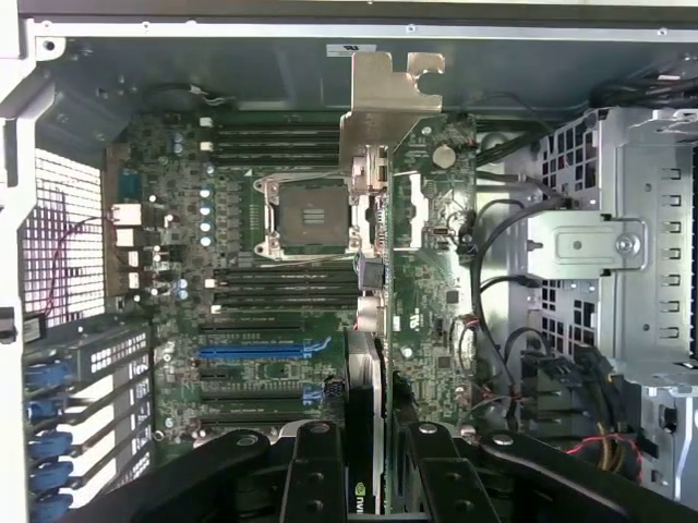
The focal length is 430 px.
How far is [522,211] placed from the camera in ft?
1.024

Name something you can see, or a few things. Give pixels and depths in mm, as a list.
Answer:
- motherboard (432, 294): 380 mm
- gpu (370, 376): 135 mm

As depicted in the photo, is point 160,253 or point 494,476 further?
point 160,253

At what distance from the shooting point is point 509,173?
0.397m

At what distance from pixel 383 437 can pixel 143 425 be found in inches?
11.83

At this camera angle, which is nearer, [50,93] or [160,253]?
[50,93]

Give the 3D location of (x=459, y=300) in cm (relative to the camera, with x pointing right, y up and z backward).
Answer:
(9.9, -3.0, -38.1)

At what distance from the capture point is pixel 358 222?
36.7 cm

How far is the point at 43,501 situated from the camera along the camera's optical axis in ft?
0.832

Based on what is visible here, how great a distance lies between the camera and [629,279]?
30.5 centimetres

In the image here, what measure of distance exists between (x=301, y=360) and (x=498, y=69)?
0.892 ft

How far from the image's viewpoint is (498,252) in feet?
1.282

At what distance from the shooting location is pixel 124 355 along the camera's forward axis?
0.324m

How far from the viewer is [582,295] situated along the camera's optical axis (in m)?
0.325

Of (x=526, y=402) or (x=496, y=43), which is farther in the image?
(x=526, y=402)

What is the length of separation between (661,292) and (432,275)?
169mm

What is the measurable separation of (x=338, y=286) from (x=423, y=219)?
0.097 m

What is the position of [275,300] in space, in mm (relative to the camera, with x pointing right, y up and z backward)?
(-63, -29, -373)
